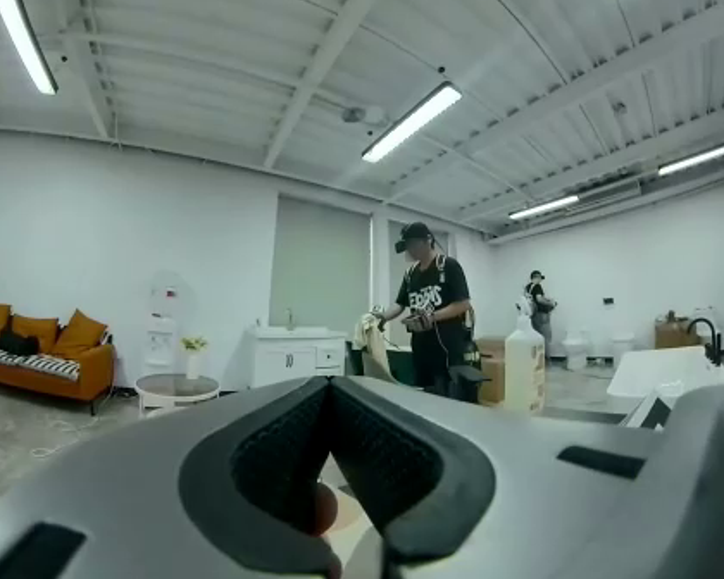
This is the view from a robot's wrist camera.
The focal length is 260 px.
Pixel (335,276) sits 3.38m from the camera.
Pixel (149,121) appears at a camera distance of 1.76m.
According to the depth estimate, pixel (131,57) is 1.02m from the camera.
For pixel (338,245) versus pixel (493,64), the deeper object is pixel (338,245).
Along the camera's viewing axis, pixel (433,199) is 4.00m out.
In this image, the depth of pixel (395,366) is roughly 2.78m.
